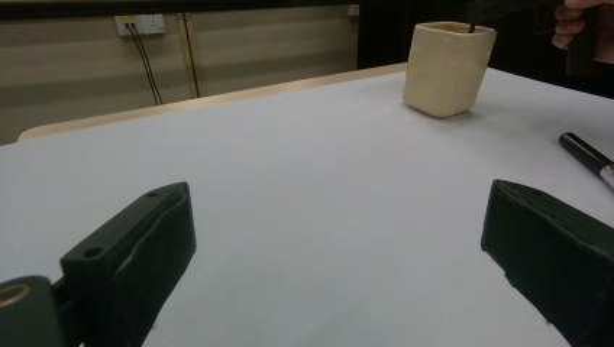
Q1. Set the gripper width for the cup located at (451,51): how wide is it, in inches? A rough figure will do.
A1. Best guess: 4 in.

